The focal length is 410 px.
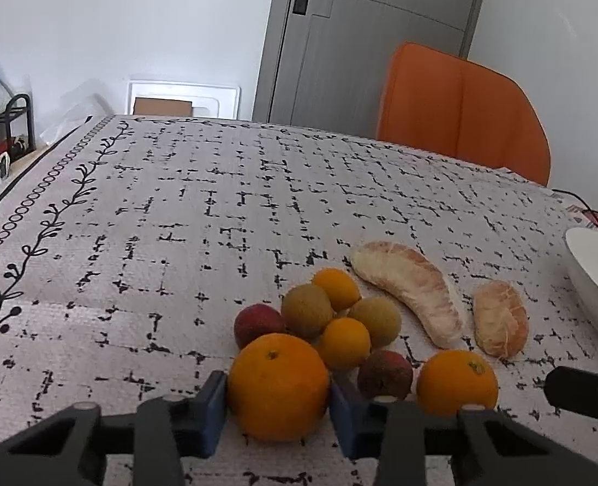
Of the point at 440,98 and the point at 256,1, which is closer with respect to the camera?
the point at 440,98

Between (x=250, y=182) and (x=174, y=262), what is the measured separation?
0.132 metres

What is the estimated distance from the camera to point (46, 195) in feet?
0.889

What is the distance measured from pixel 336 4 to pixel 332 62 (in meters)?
0.260

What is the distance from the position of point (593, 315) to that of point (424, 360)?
18.1 centimetres

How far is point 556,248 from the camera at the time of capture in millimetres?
382

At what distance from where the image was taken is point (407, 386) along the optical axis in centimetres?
16.8

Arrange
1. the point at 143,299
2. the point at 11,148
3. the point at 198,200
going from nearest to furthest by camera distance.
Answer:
the point at 143,299
the point at 198,200
the point at 11,148

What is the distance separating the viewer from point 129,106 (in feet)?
5.064

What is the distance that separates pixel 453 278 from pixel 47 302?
0.264 meters

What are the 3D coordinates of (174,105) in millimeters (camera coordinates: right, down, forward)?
(-509, -580, 1570)

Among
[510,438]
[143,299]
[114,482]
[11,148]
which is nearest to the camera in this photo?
[510,438]

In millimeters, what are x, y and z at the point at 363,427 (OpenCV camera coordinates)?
(17, 48, 97)

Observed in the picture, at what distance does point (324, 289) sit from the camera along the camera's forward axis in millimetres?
217

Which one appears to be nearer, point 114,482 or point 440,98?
point 114,482

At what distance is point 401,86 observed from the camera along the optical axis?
710 millimetres

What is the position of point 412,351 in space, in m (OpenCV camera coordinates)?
(0.063, 0.058, 0.211)

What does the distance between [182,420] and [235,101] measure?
66.04 inches

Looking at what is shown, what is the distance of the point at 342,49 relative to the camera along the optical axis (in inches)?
62.11

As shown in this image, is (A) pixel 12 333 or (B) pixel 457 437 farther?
(A) pixel 12 333

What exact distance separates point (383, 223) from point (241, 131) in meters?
0.226

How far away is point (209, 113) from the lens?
1.634 metres

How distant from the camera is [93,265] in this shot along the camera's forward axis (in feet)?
0.695
